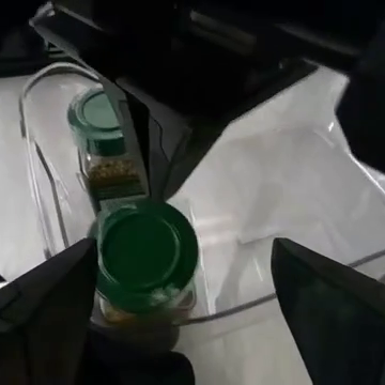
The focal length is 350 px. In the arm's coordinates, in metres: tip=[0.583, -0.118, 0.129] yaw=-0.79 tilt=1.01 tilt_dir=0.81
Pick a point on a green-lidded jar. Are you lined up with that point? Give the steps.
Green-lidded jar: at (145, 257)
Spot straight below the gripper: (188, 276)
Gap right in the picture ≈ -0.015 m
Gap up in the picture ≈ 0.006 m
Picture right, in the arm's axes = (cos(yaw), sin(yaw)) = (cos(-0.79), sin(-0.79)) = (0.704, -0.710)
Picture up, in the arm's axes = (-sin(yaw), cos(yaw)) = (0.710, 0.704)
Move = gap right · picture right + gap up · picture up = -0.015 · (0.704, -0.710) + 0.006 · (0.710, 0.704) = (-0.006, 0.015) m
New position = tip + move = (0.583, -0.118) + (-0.006, 0.015) = (0.577, -0.103) m
Length of the move = √((-0.006)² + 0.015²) = 0.016 m
Lined up (within 0.02 m)? 0.016 < 0.02, so yes
